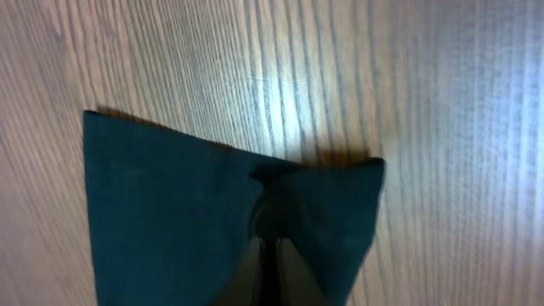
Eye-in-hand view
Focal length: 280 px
the spot at (x=307, y=38) depth value: 6.6 in
the spot at (x=518, y=61) distance to camera: 5.6 in
the spot at (x=485, y=211) z distance from camera: 6.6 in
lens-to-spot at (x=468, y=180) distance: 6.5 in
the spot at (x=107, y=52) depth: 8.3 in
depth to the spot at (x=467, y=77): 5.9 in
dist the spot at (x=107, y=52) to the spot at (x=467, y=77): 9.7 in
